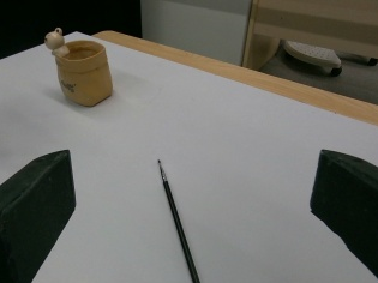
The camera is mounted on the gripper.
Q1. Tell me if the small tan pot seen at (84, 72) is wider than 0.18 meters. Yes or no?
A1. no

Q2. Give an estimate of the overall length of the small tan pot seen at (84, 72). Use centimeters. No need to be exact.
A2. 11 centimeters

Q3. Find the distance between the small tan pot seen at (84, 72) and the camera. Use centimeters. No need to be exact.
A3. 37 centimeters

